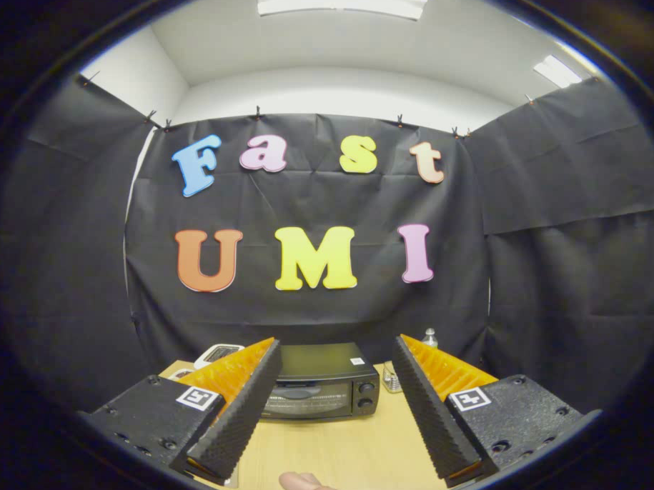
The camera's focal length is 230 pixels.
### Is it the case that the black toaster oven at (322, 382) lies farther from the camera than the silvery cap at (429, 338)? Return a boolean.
false

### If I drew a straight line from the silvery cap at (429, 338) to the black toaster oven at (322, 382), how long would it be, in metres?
0.419 metres

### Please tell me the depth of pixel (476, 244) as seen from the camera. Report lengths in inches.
41.5 inches

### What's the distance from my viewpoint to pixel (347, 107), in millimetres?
1250 millimetres

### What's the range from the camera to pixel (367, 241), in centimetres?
105.6 centimetres

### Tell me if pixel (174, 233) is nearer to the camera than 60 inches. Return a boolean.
true

